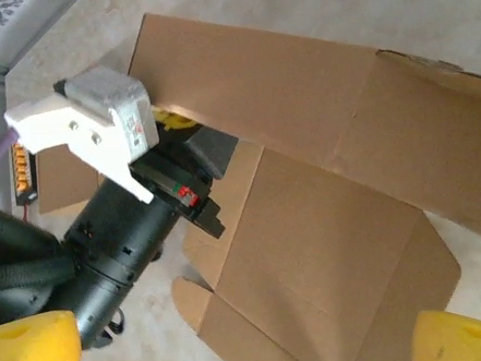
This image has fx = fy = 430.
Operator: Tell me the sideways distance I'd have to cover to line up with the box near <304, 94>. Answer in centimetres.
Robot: My estimate is 2.5 cm right.
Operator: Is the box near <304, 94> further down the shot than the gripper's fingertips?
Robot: No.
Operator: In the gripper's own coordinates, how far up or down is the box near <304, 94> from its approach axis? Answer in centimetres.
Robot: It's 2.3 cm up in the gripper's frame.
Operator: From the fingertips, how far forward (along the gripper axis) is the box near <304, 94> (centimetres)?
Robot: Roughly 10.6 cm.
